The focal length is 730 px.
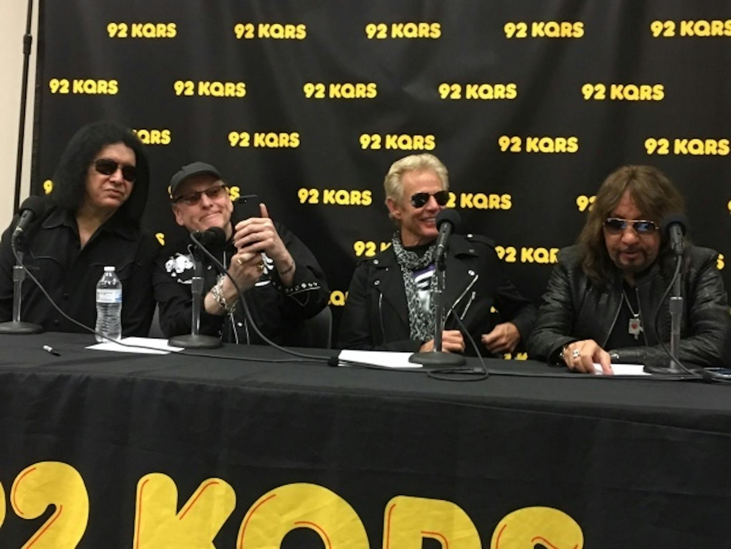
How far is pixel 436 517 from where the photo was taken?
4.94 ft

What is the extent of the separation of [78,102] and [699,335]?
2604mm

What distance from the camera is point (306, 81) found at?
9.85 ft

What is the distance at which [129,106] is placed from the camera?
3.10 m

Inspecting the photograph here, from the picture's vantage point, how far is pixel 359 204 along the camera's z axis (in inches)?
118

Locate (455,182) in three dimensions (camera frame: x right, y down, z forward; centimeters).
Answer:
(36, -37, 293)

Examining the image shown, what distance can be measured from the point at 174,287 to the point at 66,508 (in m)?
0.98

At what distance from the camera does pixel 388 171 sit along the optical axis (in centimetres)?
297

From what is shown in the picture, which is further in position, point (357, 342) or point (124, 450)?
point (357, 342)

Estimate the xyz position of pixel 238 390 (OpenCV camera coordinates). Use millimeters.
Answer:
(-277, 253, 1593)

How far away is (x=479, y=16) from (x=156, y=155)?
1.46 m

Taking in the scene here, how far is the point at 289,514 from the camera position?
1561mm

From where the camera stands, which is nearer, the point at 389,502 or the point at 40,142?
the point at 389,502

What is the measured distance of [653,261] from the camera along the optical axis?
2270mm

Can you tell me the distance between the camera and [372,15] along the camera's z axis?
2.93 metres

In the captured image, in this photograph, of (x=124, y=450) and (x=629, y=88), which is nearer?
(x=124, y=450)

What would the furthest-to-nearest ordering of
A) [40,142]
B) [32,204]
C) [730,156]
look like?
[40,142]
[730,156]
[32,204]

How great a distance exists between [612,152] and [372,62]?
101cm

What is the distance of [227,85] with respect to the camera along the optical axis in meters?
3.06

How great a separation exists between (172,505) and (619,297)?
1491 mm

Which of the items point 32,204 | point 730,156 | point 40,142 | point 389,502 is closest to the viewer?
point 389,502

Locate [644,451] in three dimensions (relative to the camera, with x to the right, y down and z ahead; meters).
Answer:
(0.55, 0.35, 1.44)

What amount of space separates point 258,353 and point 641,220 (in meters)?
1.22
